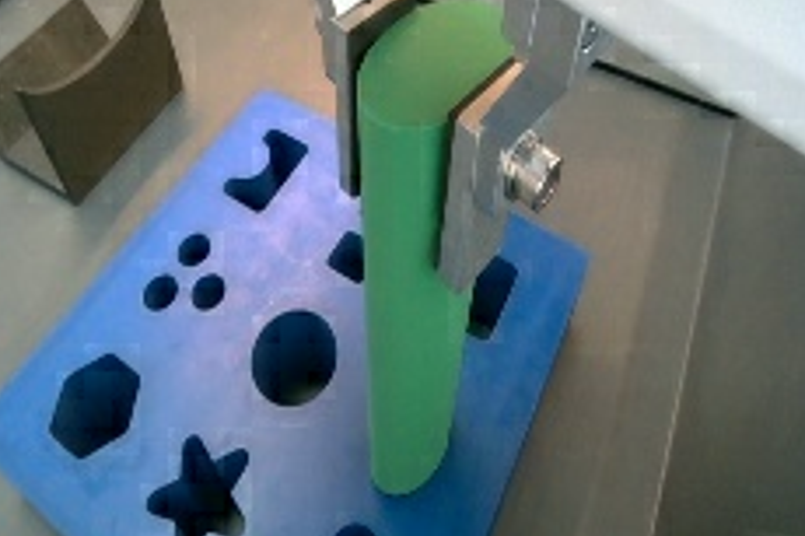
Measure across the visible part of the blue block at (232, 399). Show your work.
True size: about 23.0 cm
Opposite edges: (67, 316), (489, 530)
Size in pixels = sqrt((489 - 67)^2 + (530 - 316)^2) = 473 px
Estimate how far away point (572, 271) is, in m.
0.293
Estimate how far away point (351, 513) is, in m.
0.238
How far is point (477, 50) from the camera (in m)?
0.132
